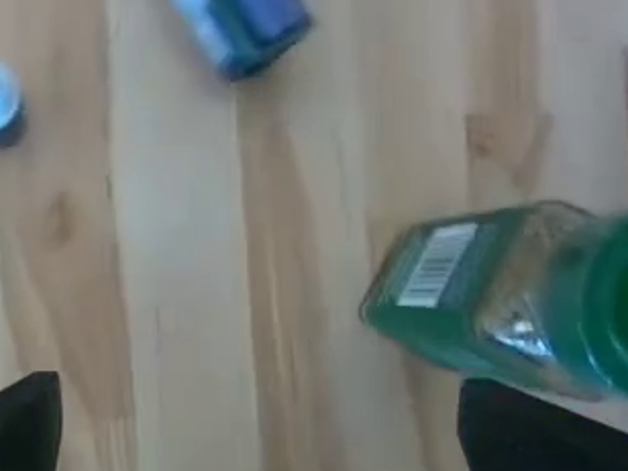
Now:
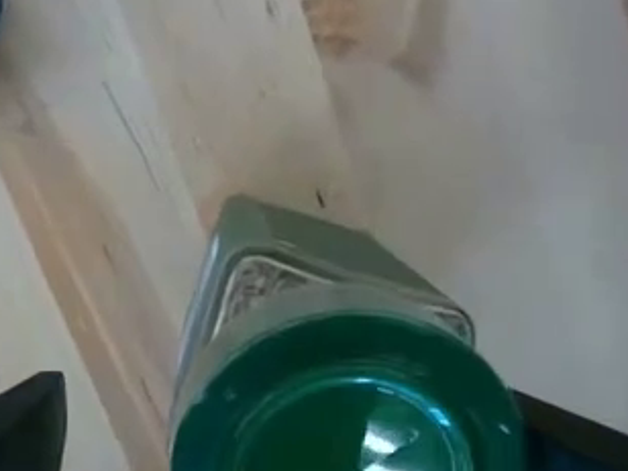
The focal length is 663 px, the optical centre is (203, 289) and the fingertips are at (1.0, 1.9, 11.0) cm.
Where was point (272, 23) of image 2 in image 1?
[445, 122]
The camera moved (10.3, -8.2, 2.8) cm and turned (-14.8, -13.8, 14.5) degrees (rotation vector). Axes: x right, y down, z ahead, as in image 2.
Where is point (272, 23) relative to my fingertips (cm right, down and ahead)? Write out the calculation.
In image 1: (445, 122)
Lens distortion: small
Corrected for the turn = (445, 122) rotated by (14.8, 13.8, -14.5) degrees = (603, -212)
Disparity in x = 603 − 272 = 331 px
Pixels from centre = 603 − 203 = 400 px
Depth = (focal length × move right − pixels from centre × move ahead) ÷ disparity = (663 × 10.3 − 400 × 2.8) ÷ 331 = (6828.9 − 1120) ÷ 331 = 5708.9 ÷ 331 = 17.2 cm
Right of the camera = (x − centre x) × depth ÷ focal length = (272 − 203) × 17.2 ÷ 663 = 1.8 cm
Down from the camera = (y − centre y) × depth ÷ focal length = (23 − 289) × 17.2 ÷ 663 = -6.9 cm
From the fingertips = (right, down, depth) − fingertips = (1.8, -6.9, 17.2) − (1.0, 1.9, 11.0) = (0.8, -8.8, 6.2) cm
Between the fingers? no
